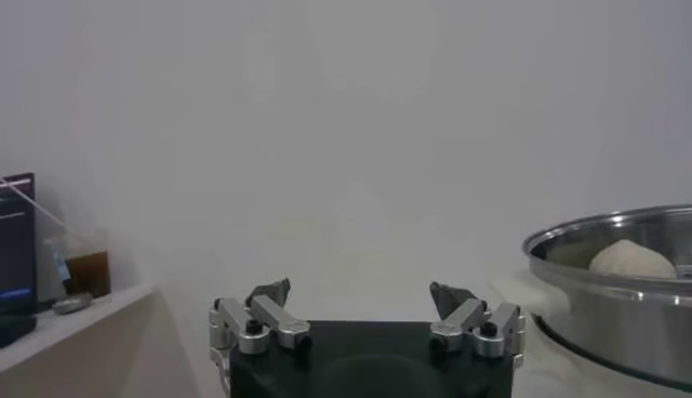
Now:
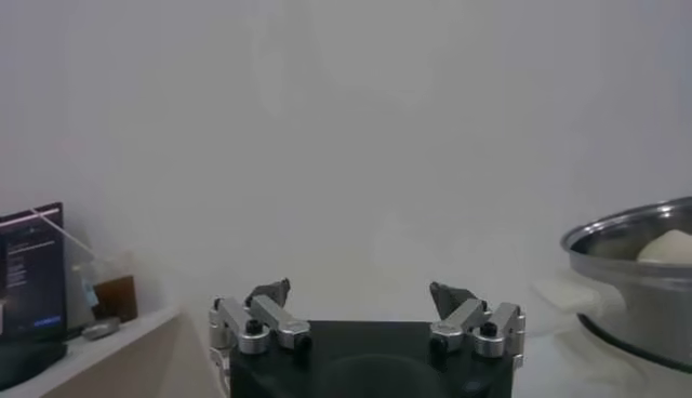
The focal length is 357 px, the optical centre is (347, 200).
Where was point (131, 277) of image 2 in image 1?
[105, 253]
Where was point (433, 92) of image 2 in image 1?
[417, 89]
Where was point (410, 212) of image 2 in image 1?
[387, 205]
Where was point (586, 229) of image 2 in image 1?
[547, 234]
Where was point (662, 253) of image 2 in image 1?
[611, 262]
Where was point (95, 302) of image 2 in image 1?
[67, 276]
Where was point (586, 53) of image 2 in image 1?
[566, 63]
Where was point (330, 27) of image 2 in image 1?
[320, 15]
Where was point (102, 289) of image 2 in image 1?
[74, 263]
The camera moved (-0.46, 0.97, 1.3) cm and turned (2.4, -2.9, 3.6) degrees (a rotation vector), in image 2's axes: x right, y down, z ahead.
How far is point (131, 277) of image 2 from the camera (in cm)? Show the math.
In image 1: (105, 253)
Lens distortion: small
Without the rotation = (105, 253) rotated by (-2.4, 2.9, -3.6) degrees = (133, 281)
Disparity in y = 281 − 277 = 4 px, too small to triangulate
Estimated depth ≈ 66.0 cm
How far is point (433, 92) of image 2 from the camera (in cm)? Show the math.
In image 1: (417, 89)
Lens distortion: small
Without the rotation = (417, 89) rotated by (-2.4, 2.9, -3.6) degrees = (428, 99)
Disparity in y = 99 − 92 = 7 px, too small to triangulate
Estimated depth ≈ 63.4 cm
